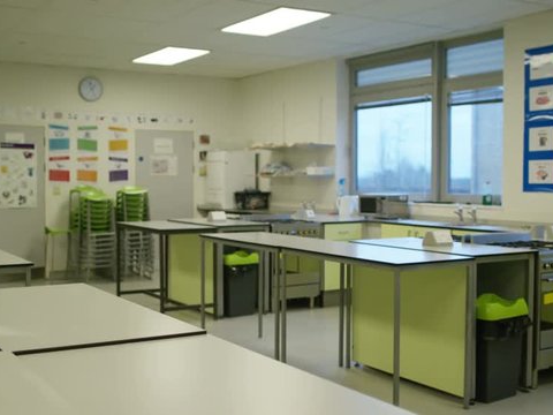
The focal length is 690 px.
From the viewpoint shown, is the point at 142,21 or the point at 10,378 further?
the point at 142,21

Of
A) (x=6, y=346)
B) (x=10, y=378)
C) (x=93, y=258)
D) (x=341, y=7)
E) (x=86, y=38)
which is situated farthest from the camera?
(x=93, y=258)

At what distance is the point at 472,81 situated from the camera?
7099 mm

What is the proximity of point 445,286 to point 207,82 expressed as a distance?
6575mm

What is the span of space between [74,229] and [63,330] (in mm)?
6913

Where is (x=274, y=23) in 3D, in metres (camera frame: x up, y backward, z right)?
(1.74, -6.51, -0.02)

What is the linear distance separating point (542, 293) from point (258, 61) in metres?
5.19

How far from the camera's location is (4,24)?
252 inches

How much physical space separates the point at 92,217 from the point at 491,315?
19.3 ft

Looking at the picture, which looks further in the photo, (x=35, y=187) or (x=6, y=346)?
(x=35, y=187)

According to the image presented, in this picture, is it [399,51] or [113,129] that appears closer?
[399,51]

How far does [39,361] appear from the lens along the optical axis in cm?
191

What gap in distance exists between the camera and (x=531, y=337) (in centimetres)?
437

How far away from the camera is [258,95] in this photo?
9802 mm

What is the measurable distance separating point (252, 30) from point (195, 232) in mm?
2087

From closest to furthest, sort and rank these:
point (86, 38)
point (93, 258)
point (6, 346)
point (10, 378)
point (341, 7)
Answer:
point (10, 378)
point (6, 346)
point (341, 7)
point (86, 38)
point (93, 258)

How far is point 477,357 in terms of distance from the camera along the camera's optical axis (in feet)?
13.6

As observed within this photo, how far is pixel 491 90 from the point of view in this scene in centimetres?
700

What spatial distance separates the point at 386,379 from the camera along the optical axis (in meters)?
4.63

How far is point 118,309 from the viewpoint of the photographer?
2601 millimetres

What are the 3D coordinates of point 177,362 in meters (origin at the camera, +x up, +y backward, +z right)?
(-0.43, -1.91, -0.28)

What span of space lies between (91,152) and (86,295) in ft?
21.4

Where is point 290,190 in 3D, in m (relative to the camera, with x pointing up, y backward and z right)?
(0.23, -9.27, 0.19)
